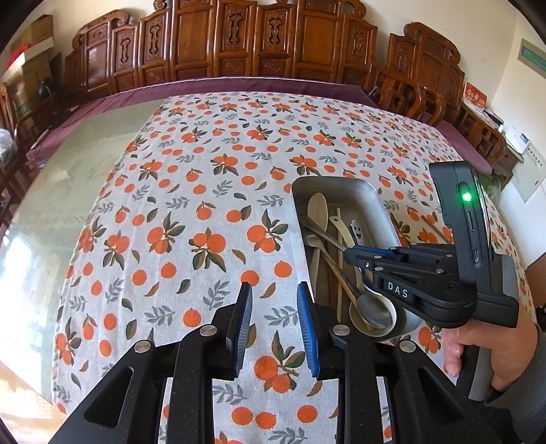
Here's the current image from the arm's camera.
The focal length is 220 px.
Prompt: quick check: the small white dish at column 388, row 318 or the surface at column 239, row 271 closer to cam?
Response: The small white dish at column 388, row 318, I think.

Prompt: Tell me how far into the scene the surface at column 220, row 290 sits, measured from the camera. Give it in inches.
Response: Maybe 9.3 inches.

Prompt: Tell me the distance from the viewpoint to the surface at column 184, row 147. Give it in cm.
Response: About 39.3 centimeters from the camera.

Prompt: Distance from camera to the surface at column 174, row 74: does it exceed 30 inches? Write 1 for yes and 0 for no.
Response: 1

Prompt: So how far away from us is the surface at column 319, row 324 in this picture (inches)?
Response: Roughly 3.3 inches from the viewpoint.

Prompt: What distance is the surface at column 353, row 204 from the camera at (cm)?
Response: I'd say 32.0 centimeters.

